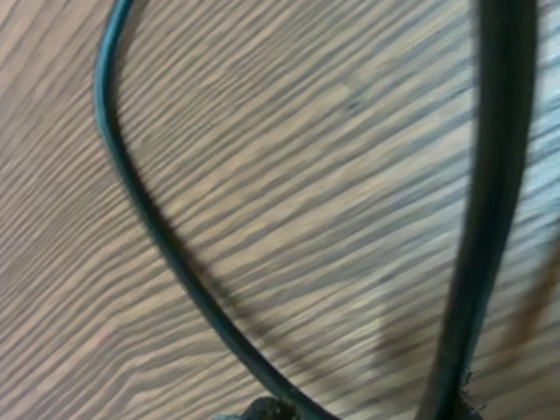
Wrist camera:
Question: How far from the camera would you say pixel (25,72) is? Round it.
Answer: 0.20 metres

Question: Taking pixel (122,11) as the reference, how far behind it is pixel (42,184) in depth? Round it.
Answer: 0.03 metres

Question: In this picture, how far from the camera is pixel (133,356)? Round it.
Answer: 0.18 metres

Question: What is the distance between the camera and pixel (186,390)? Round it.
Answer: 0.17 metres

